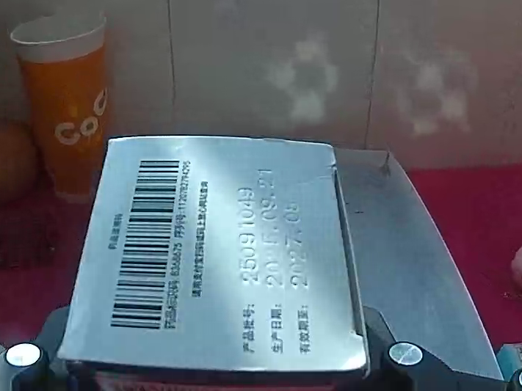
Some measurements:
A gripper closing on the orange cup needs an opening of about 7cm.
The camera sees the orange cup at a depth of 37cm.
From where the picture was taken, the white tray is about 32cm away.
